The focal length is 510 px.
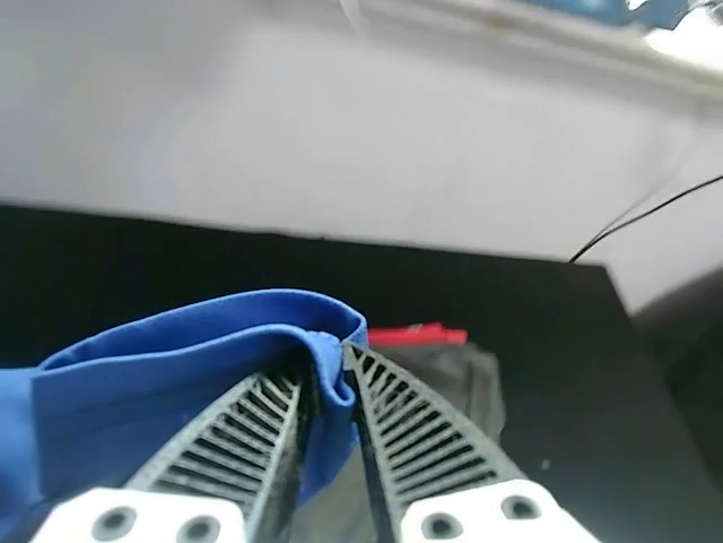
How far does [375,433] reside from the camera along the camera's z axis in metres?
0.096

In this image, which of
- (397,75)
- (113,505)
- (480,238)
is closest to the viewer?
(113,505)

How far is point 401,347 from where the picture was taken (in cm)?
43.7

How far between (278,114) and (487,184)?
0.735 feet

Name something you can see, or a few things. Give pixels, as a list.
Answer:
- folded grey shirt [452, 395]
- blue shirt [171, 386]

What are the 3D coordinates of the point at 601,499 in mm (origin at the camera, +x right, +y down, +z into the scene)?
(204, 197, 429)

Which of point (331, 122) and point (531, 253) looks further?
point (531, 253)

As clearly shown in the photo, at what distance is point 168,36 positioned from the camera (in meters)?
0.382

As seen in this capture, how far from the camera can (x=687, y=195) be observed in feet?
1.911

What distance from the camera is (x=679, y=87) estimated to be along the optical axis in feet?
1.535

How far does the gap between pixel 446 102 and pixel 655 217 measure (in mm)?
327

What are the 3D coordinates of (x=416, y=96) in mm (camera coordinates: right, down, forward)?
(51, -142, 442)

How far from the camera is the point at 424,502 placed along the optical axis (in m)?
0.077

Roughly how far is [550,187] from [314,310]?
46.6 cm

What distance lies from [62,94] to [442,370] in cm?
37.7

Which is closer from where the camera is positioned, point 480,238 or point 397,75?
point 397,75

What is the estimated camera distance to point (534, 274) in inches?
22.79

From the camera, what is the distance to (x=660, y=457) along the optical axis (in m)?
0.468
